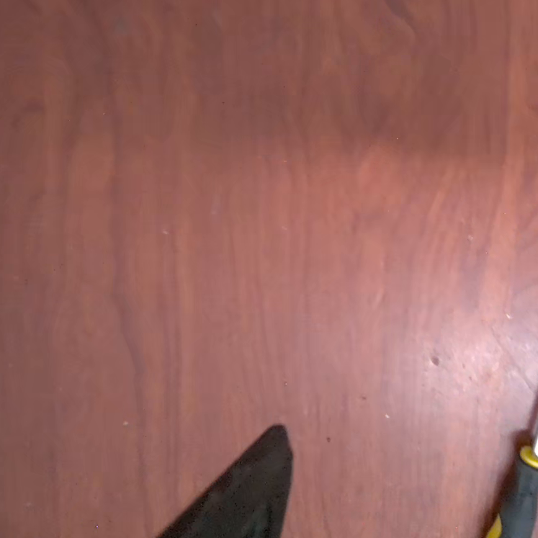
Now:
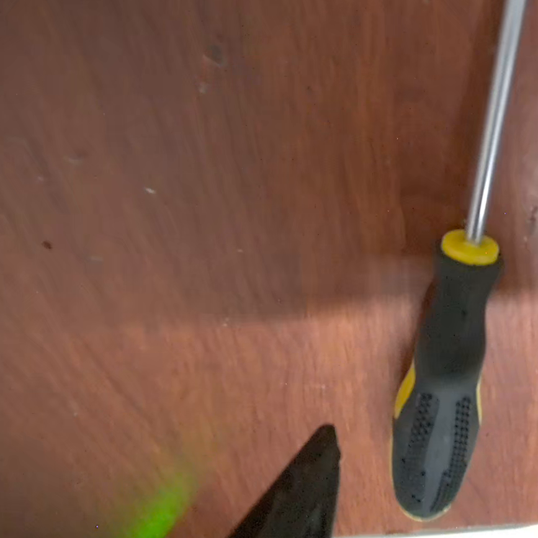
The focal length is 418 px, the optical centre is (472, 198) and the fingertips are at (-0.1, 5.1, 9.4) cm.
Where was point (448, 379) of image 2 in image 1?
[520, 531]
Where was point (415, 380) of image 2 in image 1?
[501, 532]
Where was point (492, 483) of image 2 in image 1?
out of view
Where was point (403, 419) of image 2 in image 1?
out of view
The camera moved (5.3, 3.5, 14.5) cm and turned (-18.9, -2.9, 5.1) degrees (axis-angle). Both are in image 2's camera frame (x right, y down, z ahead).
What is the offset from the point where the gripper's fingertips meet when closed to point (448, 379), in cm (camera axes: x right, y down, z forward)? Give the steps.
Match in image 1: (520, 531)
Lens distortion: small
With the camera's turn undone = (520, 531) rotated by (18.9, 2.9, -5.1) degrees = (551, 344)
Parallax in x = 551 − 448 = 103 px
Pixels from centre = 551 − 472 = 79 px
Depth = (focal length × move right − pixels from centre × move ahead) ÷ parallax = (418 × 5.3 − 79 × 14.5) ÷ 103 = (2215.4 − 1145.5) ÷ 103 = 1069.9 ÷ 103 = 10.4 cm
Right of the camera ≈ -0.6 cm
Down from the camera ≈ 4.2 cm
From the fingertips = (right, down, depth) − fingertips = (-0.6, 4.2, 10.4) − (-0.1, 5.1, 9.4) = (-0.5, -0.9, 1.0) cm
Between the fingers? maybe
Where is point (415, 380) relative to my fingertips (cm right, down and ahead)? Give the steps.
Match in image 1: (501, 532)
Lens distortion: small
With the camera's turn undone = (501, 532) rotated by (18.9, 2.9, -5.1) degrees = (535, 345)
Parallax in x = 535 − 415 = 120 px
Pixels from centre = 535 − 472 = 63 px
Depth = (focal length × move right − pixels from centre × move ahead) ÷ parallax = (418 × 5.3 − 63 × 14.5) ÷ 120 = (2215.4 − 913.5) ÷ 120 = 1301.9 ÷ 120 = 10.8 cm
Right of the camera ≈ -1.5 cm
Down from the camera ≈ 4.4 cm
From the fingertips = (right, down, depth) − fingertips = (-1.5, 4.4, 10.8) − (-0.1, 5.1, 9.4) = (-1.4, -0.7, 1.4) cm
Between the fingers? no
